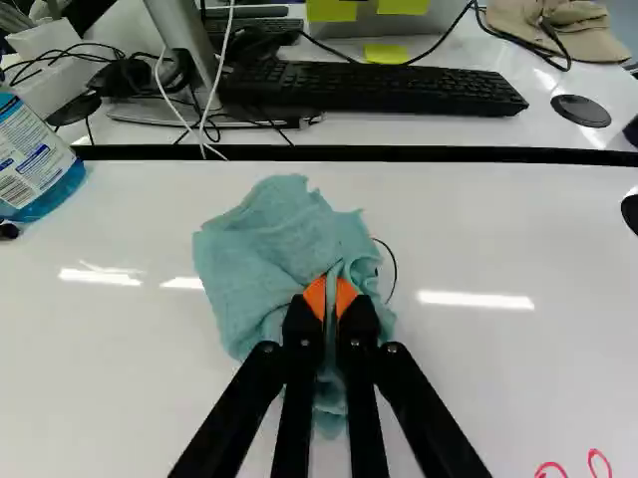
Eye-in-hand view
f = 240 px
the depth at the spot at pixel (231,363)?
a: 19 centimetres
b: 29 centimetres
a

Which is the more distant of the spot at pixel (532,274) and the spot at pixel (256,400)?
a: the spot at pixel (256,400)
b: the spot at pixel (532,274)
b

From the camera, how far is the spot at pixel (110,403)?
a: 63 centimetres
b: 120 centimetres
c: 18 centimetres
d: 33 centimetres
c

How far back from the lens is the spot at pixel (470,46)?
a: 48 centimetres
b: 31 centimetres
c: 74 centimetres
a

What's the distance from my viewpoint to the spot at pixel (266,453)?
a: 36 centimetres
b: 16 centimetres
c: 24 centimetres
b

